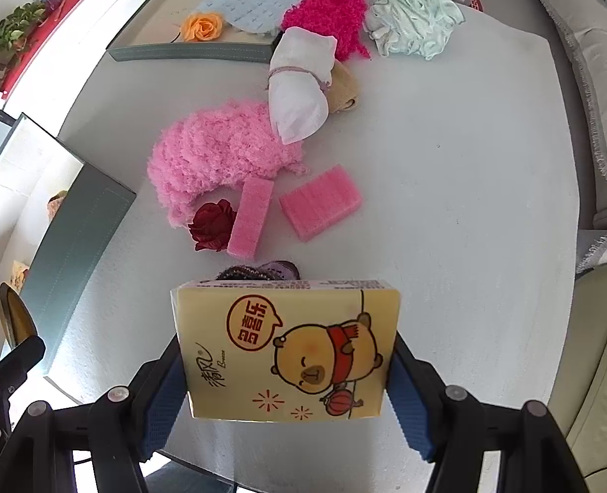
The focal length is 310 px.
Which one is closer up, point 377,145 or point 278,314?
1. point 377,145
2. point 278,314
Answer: 2
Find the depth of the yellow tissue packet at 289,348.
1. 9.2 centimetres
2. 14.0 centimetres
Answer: 1
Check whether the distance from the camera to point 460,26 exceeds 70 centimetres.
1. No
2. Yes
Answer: 1
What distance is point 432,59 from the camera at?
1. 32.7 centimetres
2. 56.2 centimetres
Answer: 1
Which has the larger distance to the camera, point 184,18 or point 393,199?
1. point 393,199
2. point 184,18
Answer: 2
